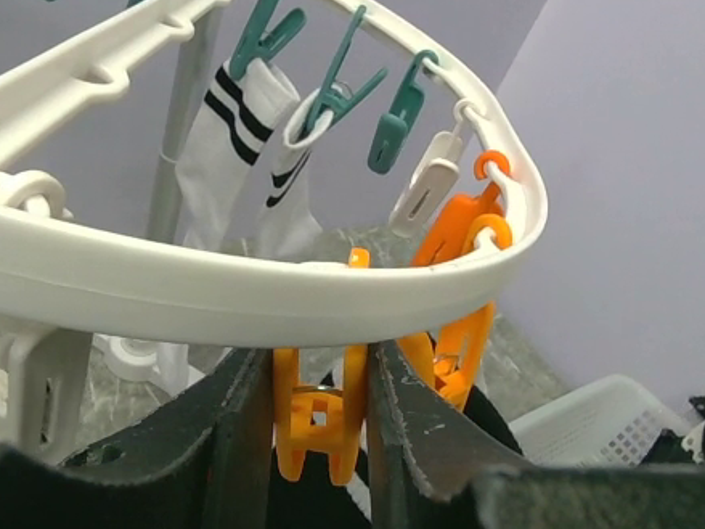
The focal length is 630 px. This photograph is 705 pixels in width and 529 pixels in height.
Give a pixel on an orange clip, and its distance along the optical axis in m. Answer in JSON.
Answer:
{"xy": [320, 422], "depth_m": 0.141}

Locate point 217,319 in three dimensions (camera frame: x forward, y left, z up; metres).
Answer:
(0.095, 0.020, -0.008)

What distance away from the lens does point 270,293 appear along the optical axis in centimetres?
9.7

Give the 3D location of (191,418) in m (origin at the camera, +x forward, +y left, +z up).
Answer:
(0.090, 0.023, -0.022)

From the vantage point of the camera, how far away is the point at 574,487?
3.3cm

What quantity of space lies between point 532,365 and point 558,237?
0.182 metres

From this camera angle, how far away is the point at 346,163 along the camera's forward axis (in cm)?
86.2

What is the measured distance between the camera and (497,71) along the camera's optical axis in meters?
0.898

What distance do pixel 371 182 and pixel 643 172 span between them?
361 mm

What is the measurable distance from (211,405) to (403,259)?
85.5 cm

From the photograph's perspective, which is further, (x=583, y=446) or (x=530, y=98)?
(x=530, y=98)

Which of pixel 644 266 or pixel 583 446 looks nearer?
pixel 583 446

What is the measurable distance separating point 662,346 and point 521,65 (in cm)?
42.8

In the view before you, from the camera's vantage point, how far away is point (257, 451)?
110 mm

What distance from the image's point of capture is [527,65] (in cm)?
88.7

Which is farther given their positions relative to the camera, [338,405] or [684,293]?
[684,293]

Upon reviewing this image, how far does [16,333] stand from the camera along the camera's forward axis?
10.4 cm

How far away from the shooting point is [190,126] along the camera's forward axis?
1.498 feet
